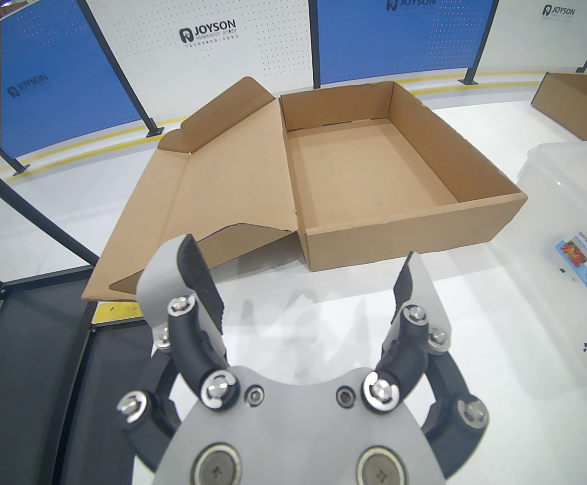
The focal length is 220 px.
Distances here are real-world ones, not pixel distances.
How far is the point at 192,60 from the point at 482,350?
2057mm

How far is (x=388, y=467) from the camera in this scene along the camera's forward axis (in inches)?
1.85

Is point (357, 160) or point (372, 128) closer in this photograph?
point (357, 160)

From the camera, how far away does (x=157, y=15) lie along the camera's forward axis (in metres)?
1.219

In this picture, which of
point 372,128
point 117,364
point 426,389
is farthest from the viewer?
point 117,364

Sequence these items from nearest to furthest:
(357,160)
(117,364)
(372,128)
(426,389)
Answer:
(426,389), (357,160), (372,128), (117,364)

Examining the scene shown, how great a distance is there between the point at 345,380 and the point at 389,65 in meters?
2.336

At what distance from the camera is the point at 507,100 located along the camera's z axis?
159.3 centimetres

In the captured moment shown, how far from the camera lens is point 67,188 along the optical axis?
1.447 meters

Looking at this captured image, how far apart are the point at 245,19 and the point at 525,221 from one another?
1.909 metres

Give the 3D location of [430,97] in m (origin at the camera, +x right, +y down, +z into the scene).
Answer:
(1.126, -1.173, 1.688)

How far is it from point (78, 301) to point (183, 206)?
1.275 feet

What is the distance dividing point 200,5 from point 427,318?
78.56 inches

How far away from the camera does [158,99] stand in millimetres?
1567

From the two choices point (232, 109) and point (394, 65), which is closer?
point (232, 109)

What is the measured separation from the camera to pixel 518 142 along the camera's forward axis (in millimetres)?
344

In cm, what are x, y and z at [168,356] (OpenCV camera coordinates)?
(-4.8, 4.4, 8.3)

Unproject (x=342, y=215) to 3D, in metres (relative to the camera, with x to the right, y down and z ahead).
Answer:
(0.071, -0.038, 0.300)

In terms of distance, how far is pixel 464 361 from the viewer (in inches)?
6.93

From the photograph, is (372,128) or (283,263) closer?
(283,263)

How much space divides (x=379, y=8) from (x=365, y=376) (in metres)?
2.200

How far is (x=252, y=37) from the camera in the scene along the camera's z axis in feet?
4.715

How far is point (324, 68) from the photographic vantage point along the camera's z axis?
1654mm
